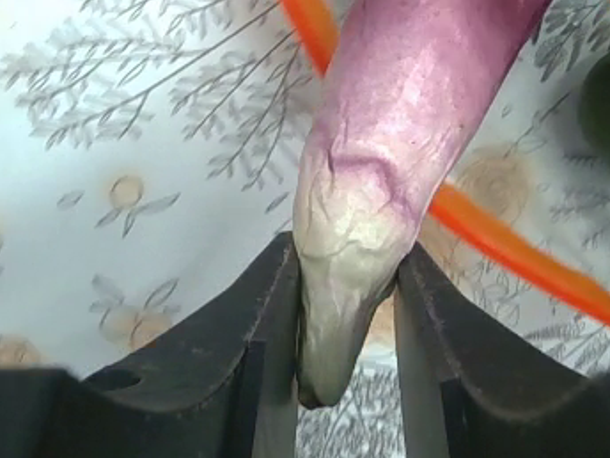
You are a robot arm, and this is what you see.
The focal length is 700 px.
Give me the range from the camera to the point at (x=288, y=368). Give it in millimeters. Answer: 116
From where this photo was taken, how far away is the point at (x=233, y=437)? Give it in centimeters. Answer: 6.6
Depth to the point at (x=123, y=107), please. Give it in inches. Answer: 7.5
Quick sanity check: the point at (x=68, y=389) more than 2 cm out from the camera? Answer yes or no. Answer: Yes.
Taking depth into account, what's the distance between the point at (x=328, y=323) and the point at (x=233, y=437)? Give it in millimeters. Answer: 61
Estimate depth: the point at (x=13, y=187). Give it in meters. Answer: 0.188
